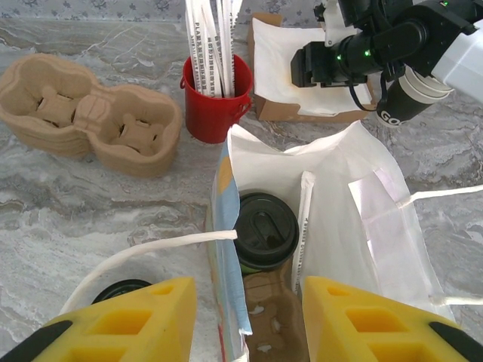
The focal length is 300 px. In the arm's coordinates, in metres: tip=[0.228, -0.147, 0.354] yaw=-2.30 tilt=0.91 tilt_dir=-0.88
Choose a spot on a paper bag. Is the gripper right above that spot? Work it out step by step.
Paper bag: at (343, 189)
Going straight down, the gripper lands at: (201, 315)
Error right in the picture ≈ 0.111 m
Error up in the picture ≈ 0.099 m
Picture right, in the arm's axes = (cos(yaw), sin(yaw)) = (cos(-2.30), sin(-2.30)) = (-0.666, -0.746)
Picture up, in the arm's axes = (-sin(yaw), cos(yaw)) = (0.746, -0.666)
Move = error right × picture right + error up × picture up = 0.111 × (-0.666, -0.746) + 0.099 × (0.746, -0.666) = (0.000, -0.149) m
New position = tip + move = (0.228, -0.147) + (0.000, -0.149) = (0.228, -0.296) m
Length of the move = √(0.000² + (-0.149)²) = 0.149 m
Lined up (within 0.02 m)? 0.149 ≥ 0.02, so no
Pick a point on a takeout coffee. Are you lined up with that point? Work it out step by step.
Takeout coffee: at (264, 230)
Going straight down, the gripper lands at: (201, 315)
Error right in the picture ≈ 0.058 m
Error up in the picture ≈ 0.084 m
Picture right, in the arm's axes = (cos(yaw), sin(yaw)) = (cos(-2.30), sin(-2.30)) = (-0.666, -0.746)
Picture up, in the arm's axes = (-sin(yaw), cos(yaw)) = (0.746, -0.666)
Move = error right × picture right + error up × picture up = 0.058 × (-0.666, -0.746) + 0.084 × (0.746, -0.666) = (0.024, -0.099) m
New position = tip + move = (0.228, -0.147) + (0.024, -0.099) = (0.252, -0.246) m
Length of the move = √(0.024² + (-0.099)²) = 0.102 m
Lined up (within 0.02 m)? 0.102 ≥ 0.02, so no
